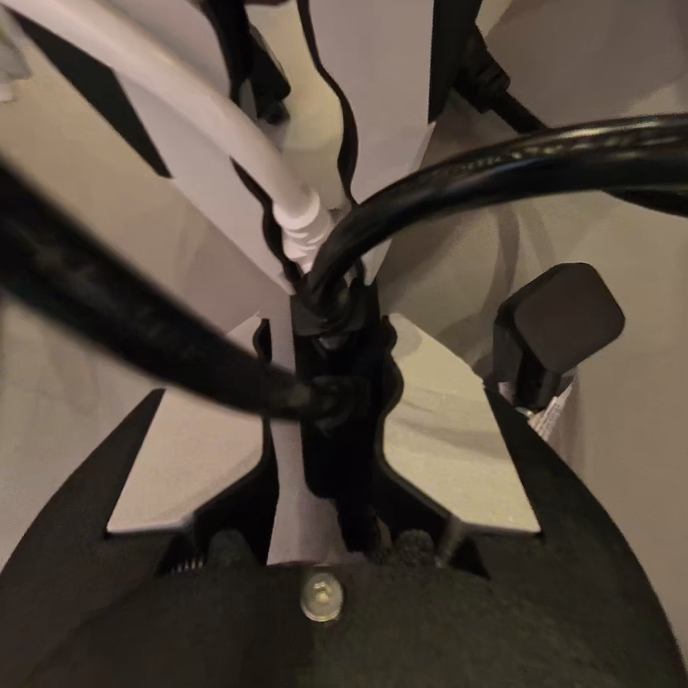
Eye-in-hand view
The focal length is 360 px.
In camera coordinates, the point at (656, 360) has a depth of 7in.
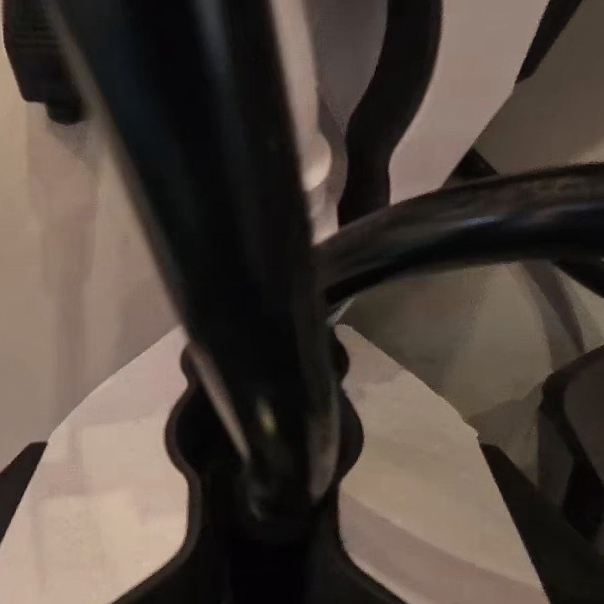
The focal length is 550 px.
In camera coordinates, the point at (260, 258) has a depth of 2in.
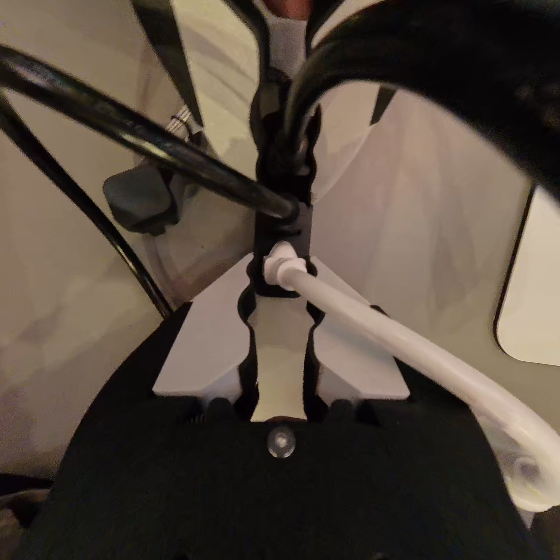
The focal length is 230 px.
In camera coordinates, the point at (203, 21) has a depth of 3in.
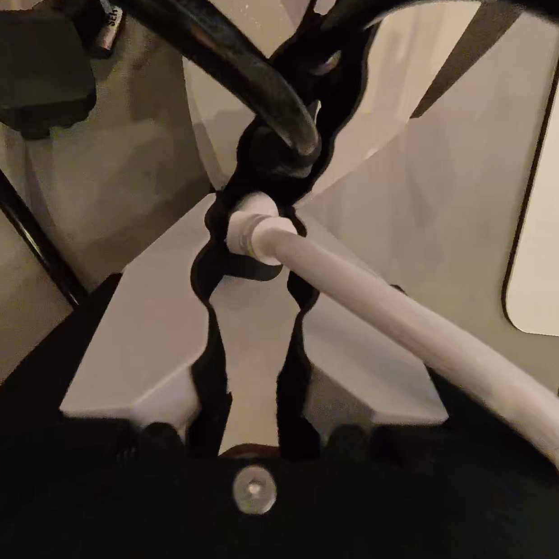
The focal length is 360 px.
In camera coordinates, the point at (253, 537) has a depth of 2in.
